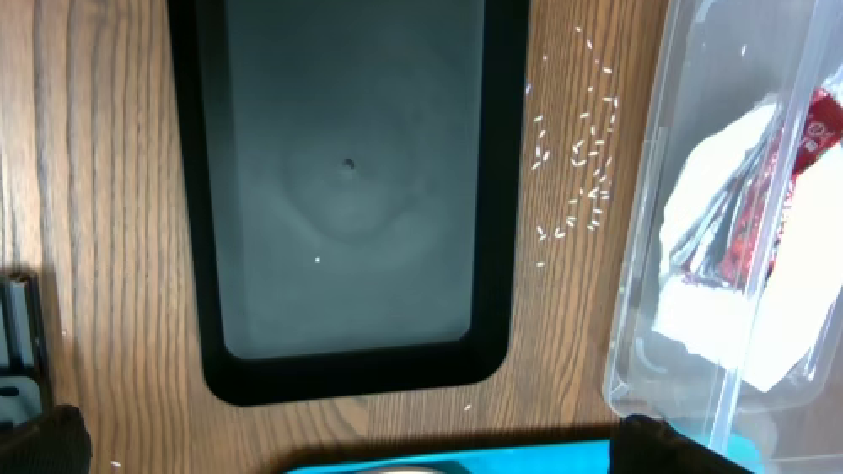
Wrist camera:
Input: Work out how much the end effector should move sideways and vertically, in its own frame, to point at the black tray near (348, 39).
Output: Move the gripper 3 mm to the left and 38 mm up.
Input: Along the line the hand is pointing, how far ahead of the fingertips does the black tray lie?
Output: Approximately 264 mm.
